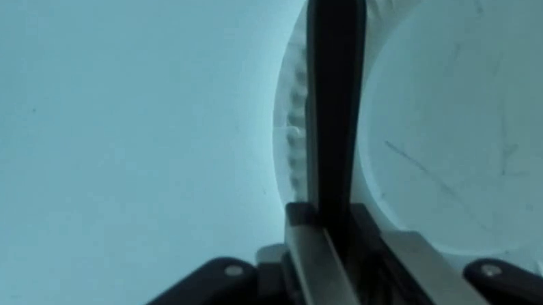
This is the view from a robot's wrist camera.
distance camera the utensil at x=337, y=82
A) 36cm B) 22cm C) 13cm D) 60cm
C
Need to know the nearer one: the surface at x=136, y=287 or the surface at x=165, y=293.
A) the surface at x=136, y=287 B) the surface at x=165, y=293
B
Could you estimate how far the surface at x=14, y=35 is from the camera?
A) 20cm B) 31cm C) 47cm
A
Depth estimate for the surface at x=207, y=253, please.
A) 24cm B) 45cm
A
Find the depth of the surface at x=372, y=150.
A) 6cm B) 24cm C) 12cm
B
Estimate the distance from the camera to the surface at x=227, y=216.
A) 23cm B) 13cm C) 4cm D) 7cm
A
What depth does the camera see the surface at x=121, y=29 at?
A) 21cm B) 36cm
A
